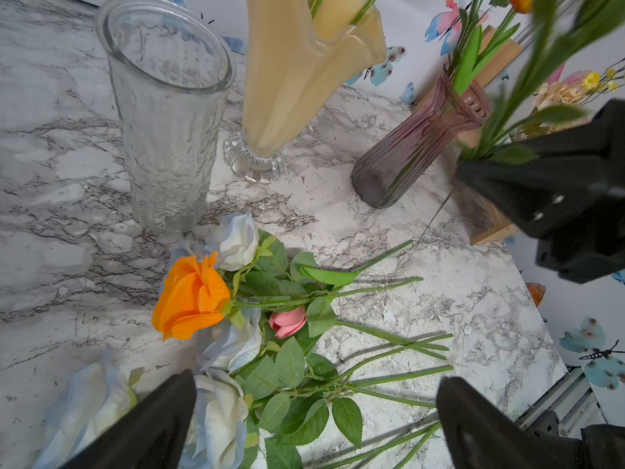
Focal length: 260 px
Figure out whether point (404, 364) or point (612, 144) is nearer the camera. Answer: point (612, 144)
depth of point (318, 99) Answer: 26.3cm
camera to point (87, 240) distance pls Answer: 27.3cm
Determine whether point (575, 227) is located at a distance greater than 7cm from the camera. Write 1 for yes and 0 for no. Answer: 1
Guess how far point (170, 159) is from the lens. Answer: 20.6cm
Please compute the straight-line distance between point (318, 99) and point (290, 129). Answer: 4.9cm
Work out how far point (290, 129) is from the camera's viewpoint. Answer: 29.8cm
